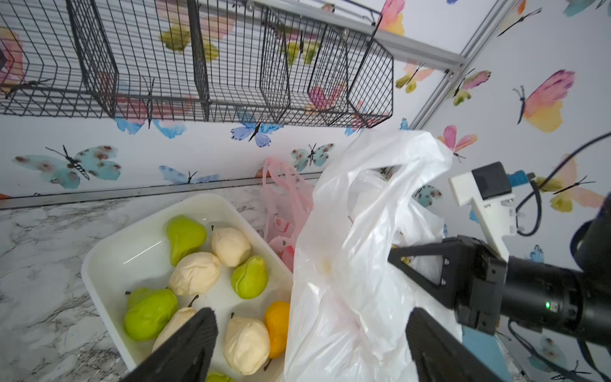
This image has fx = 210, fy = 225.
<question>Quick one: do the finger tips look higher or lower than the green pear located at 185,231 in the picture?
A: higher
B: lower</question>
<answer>B</answer>
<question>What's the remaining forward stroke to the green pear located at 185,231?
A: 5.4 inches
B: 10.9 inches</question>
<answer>B</answer>
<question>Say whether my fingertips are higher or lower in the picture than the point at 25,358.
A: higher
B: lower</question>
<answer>A</answer>
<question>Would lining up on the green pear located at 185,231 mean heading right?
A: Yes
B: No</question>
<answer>B</answer>
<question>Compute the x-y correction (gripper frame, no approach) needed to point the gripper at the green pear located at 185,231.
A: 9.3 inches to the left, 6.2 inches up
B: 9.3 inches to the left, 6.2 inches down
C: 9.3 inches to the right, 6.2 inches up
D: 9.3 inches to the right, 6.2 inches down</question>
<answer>B</answer>
